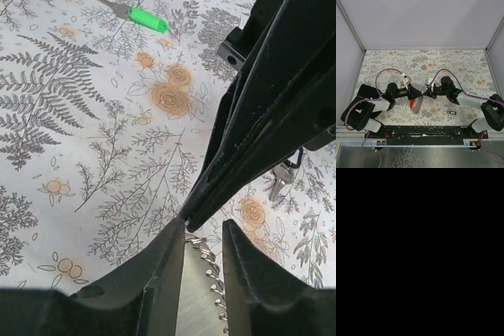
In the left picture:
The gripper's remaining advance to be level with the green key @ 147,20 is 31.9 centimetres.
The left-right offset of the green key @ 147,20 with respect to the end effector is 6.8 centimetres to the left.
